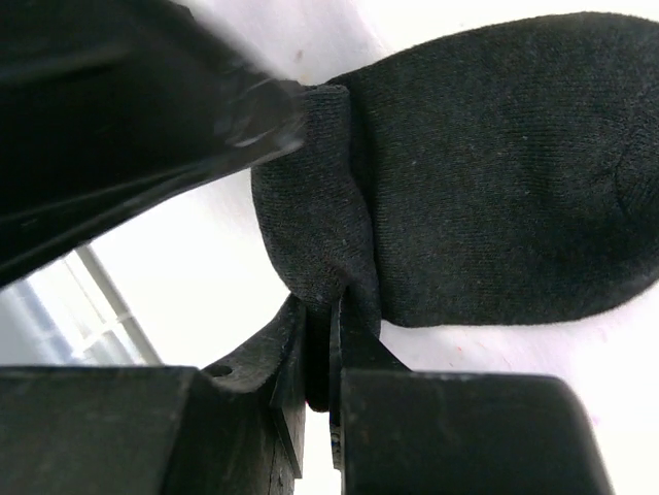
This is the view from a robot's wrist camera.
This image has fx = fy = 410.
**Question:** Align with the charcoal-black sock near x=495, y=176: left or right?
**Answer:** Right.

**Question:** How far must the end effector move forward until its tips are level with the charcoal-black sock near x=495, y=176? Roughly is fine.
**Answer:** 0.01 metres.

